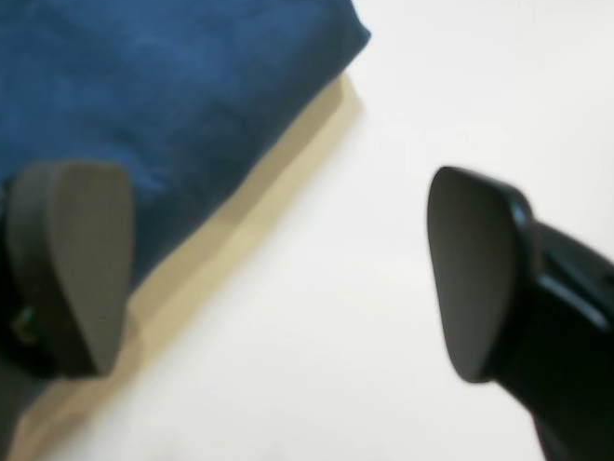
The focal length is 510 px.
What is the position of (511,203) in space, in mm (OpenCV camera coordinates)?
(29, -4, 75)

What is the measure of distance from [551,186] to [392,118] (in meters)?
0.084

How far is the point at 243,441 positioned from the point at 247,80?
13.7 centimetres

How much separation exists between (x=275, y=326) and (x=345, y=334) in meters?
0.029

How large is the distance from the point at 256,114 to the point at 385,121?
6.7 centimetres

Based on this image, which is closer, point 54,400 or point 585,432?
point 585,432

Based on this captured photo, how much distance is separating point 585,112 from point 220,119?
187 millimetres

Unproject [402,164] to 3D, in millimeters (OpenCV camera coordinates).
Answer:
(42, -29, 231)

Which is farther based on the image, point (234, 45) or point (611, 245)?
point (611, 245)

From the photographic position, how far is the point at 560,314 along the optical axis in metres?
0.070

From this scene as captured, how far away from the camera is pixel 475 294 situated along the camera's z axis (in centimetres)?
8.4

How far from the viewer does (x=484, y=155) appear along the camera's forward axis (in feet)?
0.796

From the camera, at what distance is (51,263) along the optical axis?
0.224ft

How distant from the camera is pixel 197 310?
19.6cm

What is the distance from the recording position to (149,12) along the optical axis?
0.650ft

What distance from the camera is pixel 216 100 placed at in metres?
0.189

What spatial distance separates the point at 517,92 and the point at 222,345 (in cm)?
18.4

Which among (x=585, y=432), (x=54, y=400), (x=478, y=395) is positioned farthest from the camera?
(x=478, y=395)

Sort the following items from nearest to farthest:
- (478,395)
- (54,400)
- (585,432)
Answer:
(585,432) < (54,400) < (478,395)

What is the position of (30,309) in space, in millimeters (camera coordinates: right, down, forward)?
(-40, 11, 71)

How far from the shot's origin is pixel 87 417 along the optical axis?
0.179 m

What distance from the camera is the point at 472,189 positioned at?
85mm

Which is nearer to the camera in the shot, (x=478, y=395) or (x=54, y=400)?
(x=54, y=400)
